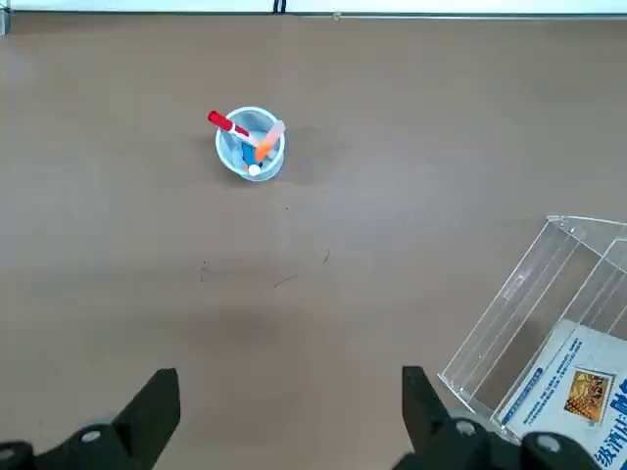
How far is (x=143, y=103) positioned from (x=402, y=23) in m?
0.43

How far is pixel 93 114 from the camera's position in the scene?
0.59 m

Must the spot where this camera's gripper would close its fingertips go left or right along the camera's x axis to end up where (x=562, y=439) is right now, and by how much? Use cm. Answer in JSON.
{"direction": "right", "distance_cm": 6.7}

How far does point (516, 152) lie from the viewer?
0.60m

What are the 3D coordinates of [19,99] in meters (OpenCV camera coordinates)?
(-0.462, -0.215, 0.588)

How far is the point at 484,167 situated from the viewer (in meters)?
0.60

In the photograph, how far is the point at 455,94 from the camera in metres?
0.60

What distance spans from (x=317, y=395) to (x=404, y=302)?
0.20 m

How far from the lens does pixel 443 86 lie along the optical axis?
0.60m

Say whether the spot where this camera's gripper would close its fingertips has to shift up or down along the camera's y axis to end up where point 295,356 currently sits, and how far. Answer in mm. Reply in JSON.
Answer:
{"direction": "down", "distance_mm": 137}

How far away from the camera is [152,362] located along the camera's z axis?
23.63 inches

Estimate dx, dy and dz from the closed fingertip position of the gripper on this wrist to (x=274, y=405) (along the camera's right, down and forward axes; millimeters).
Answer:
(-55, 216, 449)

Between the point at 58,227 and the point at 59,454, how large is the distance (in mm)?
611

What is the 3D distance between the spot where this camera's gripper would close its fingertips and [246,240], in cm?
45.6

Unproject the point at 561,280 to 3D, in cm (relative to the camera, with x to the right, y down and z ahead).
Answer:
(39.7, 7.1, 60.5)

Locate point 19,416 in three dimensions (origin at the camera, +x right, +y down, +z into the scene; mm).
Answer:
(-469, 286, 599)

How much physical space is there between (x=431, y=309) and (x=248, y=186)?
1.151 ft

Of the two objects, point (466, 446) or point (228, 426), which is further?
point (228, 426)

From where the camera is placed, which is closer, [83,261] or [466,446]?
[466,446]

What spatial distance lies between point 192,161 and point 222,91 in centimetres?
11.9

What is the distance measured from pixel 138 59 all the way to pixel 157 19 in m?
0.07

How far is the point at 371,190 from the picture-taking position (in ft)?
1.97

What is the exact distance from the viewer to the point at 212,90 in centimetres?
59.2

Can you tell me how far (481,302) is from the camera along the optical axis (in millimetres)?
605
